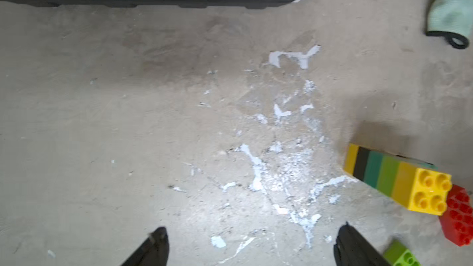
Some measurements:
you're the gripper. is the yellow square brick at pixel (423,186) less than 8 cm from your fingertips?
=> Nope
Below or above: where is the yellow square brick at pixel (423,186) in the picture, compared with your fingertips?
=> Above
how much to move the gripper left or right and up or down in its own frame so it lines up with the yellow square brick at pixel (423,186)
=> 12.6 cm right, 3.5 cm down
